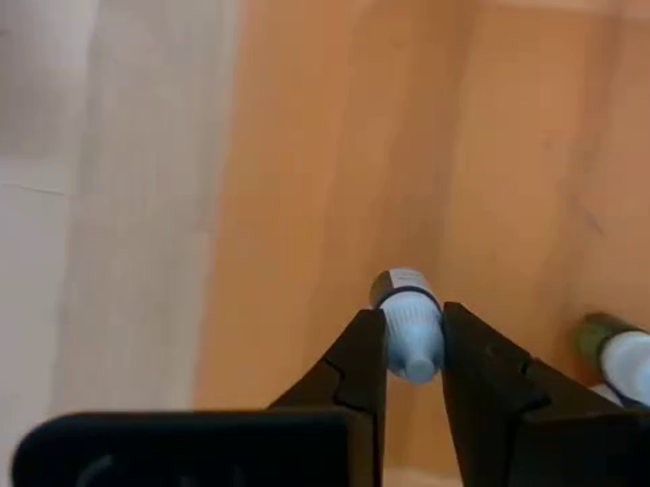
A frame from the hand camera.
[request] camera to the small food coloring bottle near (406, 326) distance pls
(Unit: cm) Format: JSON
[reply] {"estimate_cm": 9}
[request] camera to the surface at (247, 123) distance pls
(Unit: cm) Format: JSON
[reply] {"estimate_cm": 16}
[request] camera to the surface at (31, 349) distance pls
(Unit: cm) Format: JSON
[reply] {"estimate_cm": 18}
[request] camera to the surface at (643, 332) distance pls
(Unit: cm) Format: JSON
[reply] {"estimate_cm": 13}
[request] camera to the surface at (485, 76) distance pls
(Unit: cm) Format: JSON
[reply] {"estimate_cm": 15}
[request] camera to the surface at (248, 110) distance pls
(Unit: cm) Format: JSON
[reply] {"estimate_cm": 16}
